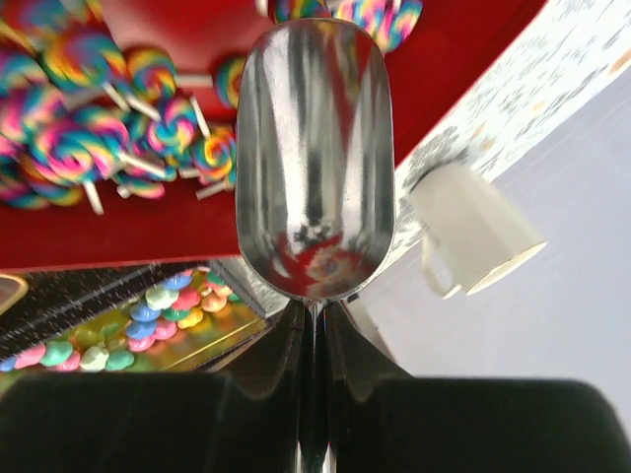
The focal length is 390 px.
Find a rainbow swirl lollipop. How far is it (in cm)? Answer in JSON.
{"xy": [227, 76], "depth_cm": 17.0}
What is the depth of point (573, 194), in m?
0.463
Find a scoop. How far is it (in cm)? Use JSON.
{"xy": [316, 165], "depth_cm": 12.1}
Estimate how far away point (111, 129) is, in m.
0.147
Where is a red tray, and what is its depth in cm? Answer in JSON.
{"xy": [458, 36], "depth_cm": 17.9}
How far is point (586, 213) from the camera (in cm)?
45.4
